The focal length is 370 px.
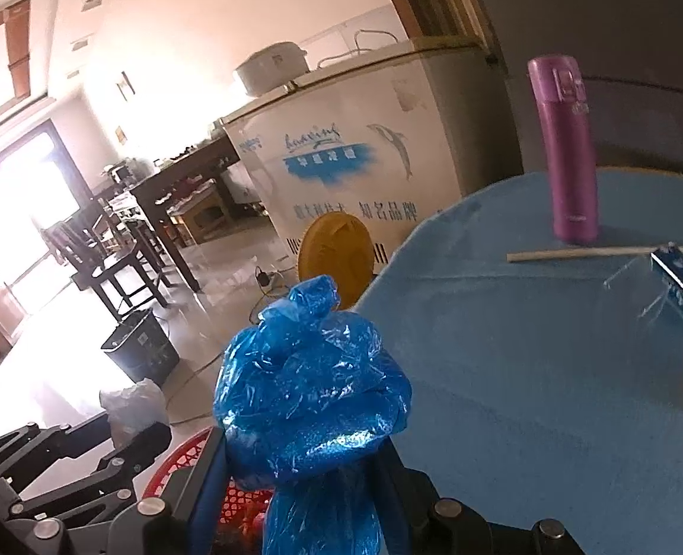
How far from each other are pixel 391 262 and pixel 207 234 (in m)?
3.112

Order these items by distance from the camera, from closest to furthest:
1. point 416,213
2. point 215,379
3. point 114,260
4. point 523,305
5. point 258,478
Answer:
1. point 258,478
2. point 523,305
3. point 416,213
4. point 215,379
5. point 114,260

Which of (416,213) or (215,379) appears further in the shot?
(215,379)

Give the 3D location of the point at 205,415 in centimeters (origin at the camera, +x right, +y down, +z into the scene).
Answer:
(-51.1, 51.6, 123.8)

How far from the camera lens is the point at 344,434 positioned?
0.091 metres

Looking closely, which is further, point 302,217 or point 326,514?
point 302,217

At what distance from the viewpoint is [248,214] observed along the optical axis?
10.634 feet

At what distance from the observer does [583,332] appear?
279 millimetres

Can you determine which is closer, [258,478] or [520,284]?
[258,478]

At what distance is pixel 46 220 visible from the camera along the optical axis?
13.094 feet

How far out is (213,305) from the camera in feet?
6.511

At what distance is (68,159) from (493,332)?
590.7cm

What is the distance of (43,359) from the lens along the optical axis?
2.467 m

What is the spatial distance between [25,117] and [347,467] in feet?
20.043

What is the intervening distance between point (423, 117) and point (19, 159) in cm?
556.9

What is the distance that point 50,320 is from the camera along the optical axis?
339.6 cm

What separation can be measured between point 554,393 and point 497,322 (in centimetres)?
9.8

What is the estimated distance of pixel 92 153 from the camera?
171.79 inches

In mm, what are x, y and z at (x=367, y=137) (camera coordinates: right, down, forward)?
(96, -465, 1149)

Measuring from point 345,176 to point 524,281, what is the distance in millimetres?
1042

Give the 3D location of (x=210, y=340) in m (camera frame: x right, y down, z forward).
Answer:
(-0.634, 0.298, 1.675)

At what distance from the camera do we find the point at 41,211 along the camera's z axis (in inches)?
153.59

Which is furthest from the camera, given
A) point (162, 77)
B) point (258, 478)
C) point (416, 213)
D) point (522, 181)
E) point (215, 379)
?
point (162, 77)
